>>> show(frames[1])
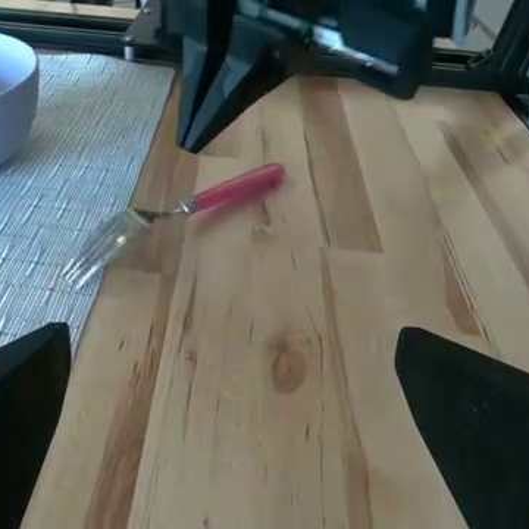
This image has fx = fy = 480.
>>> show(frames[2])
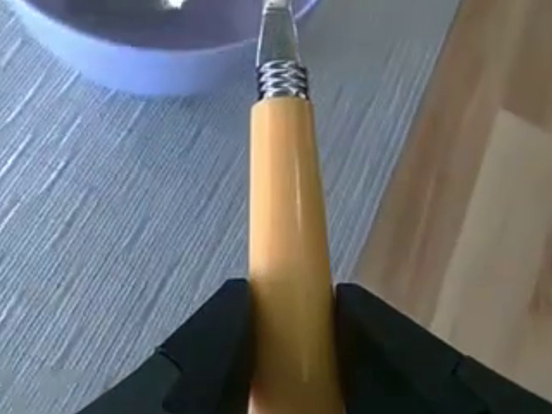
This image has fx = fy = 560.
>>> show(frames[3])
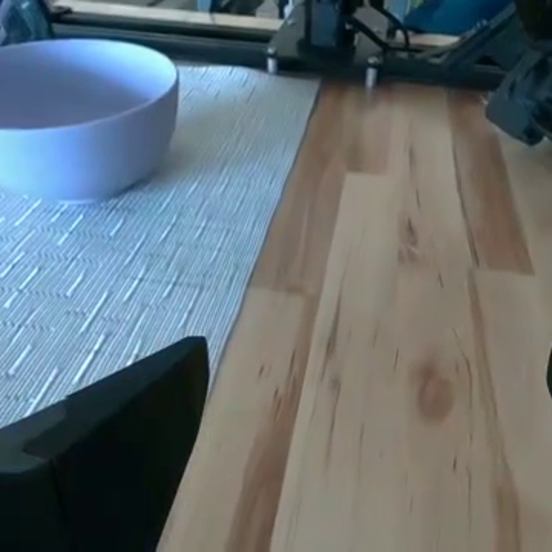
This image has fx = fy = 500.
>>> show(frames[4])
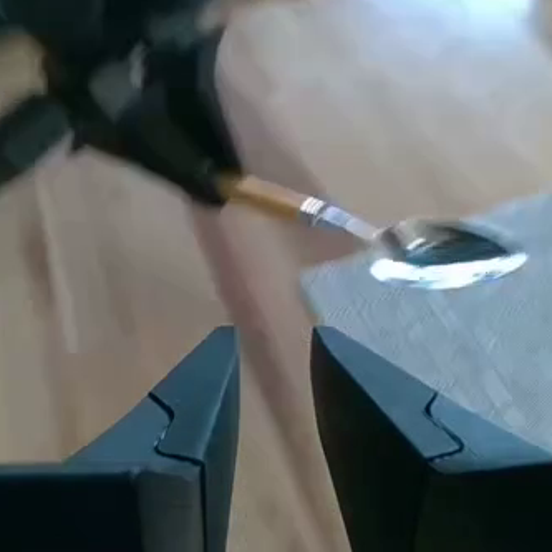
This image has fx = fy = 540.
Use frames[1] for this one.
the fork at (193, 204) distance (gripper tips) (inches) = 9.3
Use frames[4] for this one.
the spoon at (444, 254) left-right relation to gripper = right
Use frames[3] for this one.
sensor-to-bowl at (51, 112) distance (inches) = 14.9
